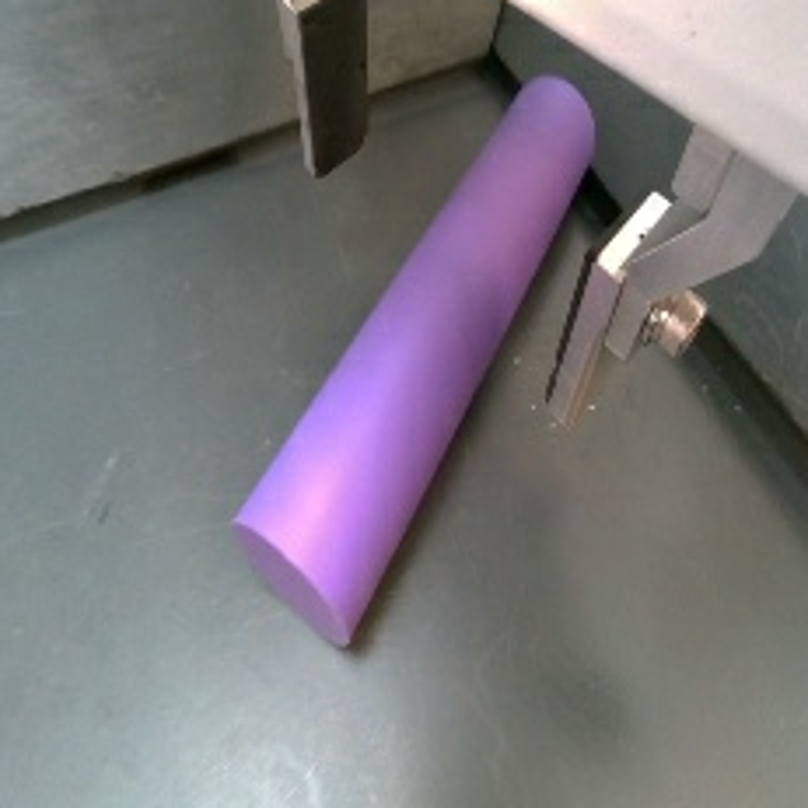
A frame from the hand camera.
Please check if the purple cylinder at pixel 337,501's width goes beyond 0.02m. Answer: Yes.
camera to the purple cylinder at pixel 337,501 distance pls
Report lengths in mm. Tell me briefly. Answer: Looking through the camera, the purple cylinder at pixel 337,501 is about 114mm away.
